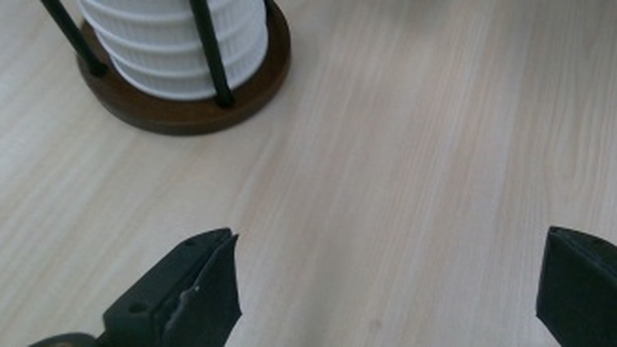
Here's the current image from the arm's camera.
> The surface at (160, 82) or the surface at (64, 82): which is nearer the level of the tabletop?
the surface at (64, 82)
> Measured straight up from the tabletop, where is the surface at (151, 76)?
2.6 centimetres
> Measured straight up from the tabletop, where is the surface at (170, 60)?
3.7 centimetres
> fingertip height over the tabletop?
7.3 centimetres
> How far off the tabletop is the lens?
17.9 centimetres
